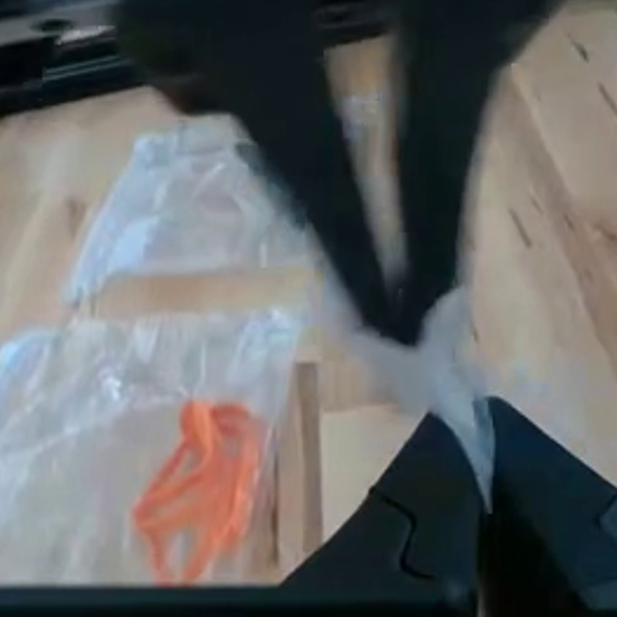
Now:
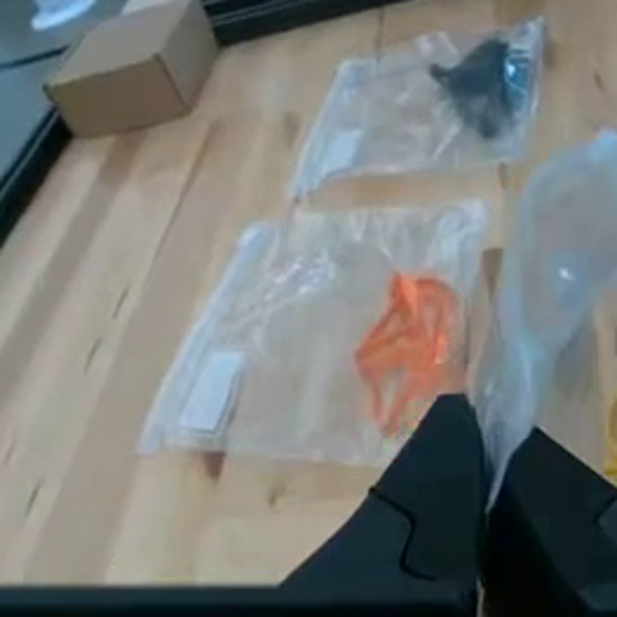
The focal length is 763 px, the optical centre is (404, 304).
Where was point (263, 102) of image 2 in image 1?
[44, 182]
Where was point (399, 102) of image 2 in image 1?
[202, 186]
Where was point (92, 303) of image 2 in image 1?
out of view
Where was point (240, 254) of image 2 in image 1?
out of view
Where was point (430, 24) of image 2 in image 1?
hidden
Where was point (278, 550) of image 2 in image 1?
out of view
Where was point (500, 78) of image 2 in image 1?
hidden
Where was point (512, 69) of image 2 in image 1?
hidden
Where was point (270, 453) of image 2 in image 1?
out of view
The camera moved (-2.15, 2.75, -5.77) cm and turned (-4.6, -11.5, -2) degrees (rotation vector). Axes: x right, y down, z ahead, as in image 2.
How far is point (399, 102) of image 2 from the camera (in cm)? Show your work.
In image 1: (202, 186)
Lens distortion: small
Corrected for the turn = (202, 186) rotated by (4.6, 11.5, 2) degrees = (363, 123)
Parallax in x = 363 - 399 = -36 px
Pixels from centre = 363 - 404 = -41 px
Depth = (focal length × move right - pixels from centre × move ahead) / parallax = (763 × (-2.15) - (-41) × (-5.77)) / (-36) = (-1640.45 - 236.57) / (-36) = -1877.02 / (-36) = 52.1 cm
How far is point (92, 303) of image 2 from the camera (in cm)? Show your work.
In image 1: out of view, so can't triangulate
Depth ≈ 46.3 cm
